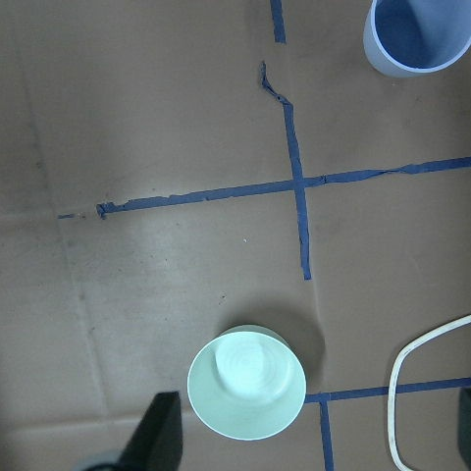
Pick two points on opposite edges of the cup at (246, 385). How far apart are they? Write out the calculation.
Actual size ≈ 11.6 cm
Edge pixels: (213, 339), (279, 431)
Apparent size = √((279 - 213)² + (431 - 339)²) = 113 px
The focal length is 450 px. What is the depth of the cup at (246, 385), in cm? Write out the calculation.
Distance from the camera = focal length · actual size / apparent size = 450 · 11.6 / 113 = 46.2 cm
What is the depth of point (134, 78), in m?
0.434
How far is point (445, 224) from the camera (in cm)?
46.0
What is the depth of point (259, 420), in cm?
48.1
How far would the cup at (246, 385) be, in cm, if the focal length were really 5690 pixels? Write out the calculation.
Distance from the camera = focal length · actual size / apparent size = 5690 · 11.6 / 113 = 584.1 cm
